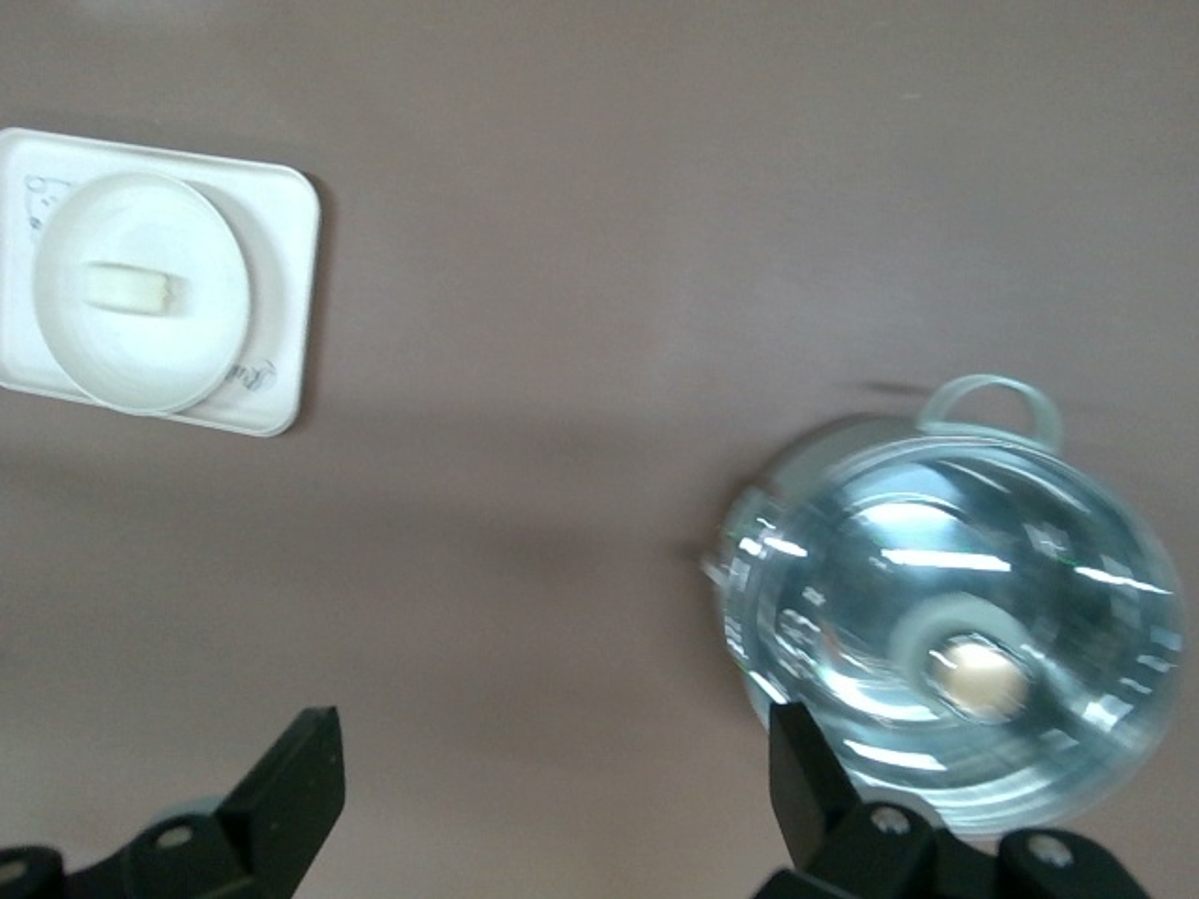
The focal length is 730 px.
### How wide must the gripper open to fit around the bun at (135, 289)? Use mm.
41 millimeters

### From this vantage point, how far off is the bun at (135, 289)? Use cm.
60.6 centimeters

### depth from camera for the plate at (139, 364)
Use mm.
616 millimeters

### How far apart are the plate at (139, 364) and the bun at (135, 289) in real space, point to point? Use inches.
2.5 inches

